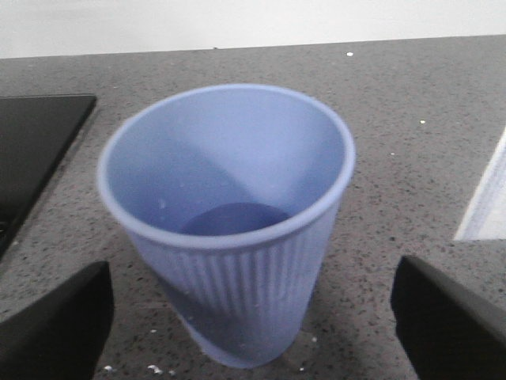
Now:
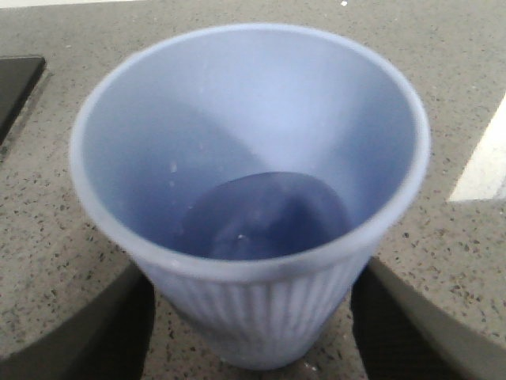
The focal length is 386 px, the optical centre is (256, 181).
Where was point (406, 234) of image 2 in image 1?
[391, 239]
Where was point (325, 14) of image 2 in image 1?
[332, 63]
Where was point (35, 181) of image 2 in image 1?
[87, 192]
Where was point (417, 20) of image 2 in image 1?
[412, 68]
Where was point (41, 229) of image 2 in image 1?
[92, 229]
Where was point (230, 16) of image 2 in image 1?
[251, 64]
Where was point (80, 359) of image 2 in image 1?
on the gripper
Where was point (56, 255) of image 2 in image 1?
[104, 249]
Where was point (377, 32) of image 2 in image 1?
[377, 77]
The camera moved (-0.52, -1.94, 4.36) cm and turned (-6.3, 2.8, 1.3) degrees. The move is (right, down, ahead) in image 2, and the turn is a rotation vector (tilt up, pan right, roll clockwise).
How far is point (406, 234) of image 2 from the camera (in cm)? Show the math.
Same point in image 1: (391, 239)
Lens distortion: small
Corrected for the turn = (391, 239) rotated by (6.3, -2.8, -1.3) degrees = (370, 193)
Disparity in y = 193 - 234 = -41 px
Pixels from centre = 193 - 181 = 12 px
Depth = (focal length · move down - pixels from centre · move ahead) / disparity = (386 · (-1.94) - 12 · 4.36) / (-41) = (-748.84 - 52.32) / (-41) = -801.16 / (-41) = 19.5 cm
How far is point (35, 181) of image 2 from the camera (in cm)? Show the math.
Same point in image 1: (87, 192)
Lens distortion: small
Corrected for the turn = (87, 192) rotated by (6.3, -2.8, -1.3) degrees = (63, 153)
Disparity in x = 63 - 35 = 28 px
Pixels from centre = 63 - 256 = -193 px
Depth = (focal length · move right - pixels from centre · move ahead) / disparity = (386 · (-0.52) - (-193) · 4.36) / 28 = (-200.72 - (-841.48)) / 28 = 640.76 / 28 = 22.9 cm
